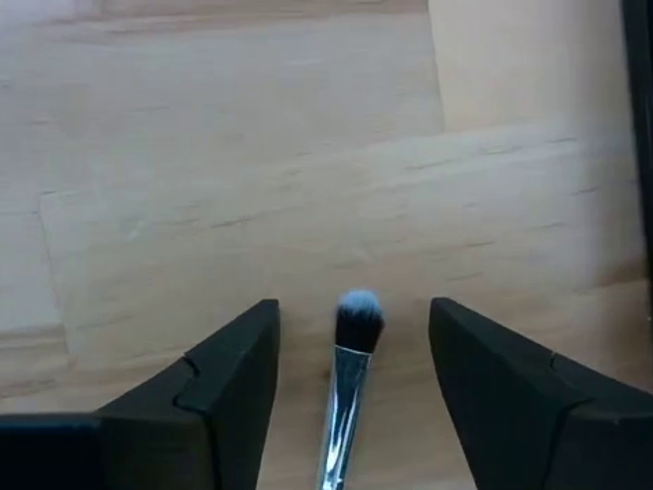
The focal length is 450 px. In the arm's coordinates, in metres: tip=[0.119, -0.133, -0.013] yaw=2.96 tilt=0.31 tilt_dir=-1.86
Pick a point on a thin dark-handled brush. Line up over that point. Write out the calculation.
Thin dark-handled brush: pixel (349, 373)
Where the gripper would land: (362, 316)
Error right in the image ≈ -0.003 m
Error up in the image ≈ -0.014 m
Image right, in the arm's axes = (cos(yaw), sin(yaw)) = (cos(2.96), sin(2.96)) = (-0.984, 0.181)
Image up, in the arm's axes = (-sin(yaw), cos(yaw)) = (-0.181, -0.984)
Move = error right × image right + error up × image up = -0.003 × (-0.984, 0.181) + (-0.014) × (-0.181, -0.984) = (0.005, 0.013) m
New position = tip + move = (0.119, -0.133) + (0.005, 0.013) = (0.124, -0.120) m
Length of the move = √(0.005² + 0.013²) = 0.014 m
Lined up already (within 0.02 m)? 0.014 < 0.02, so yes
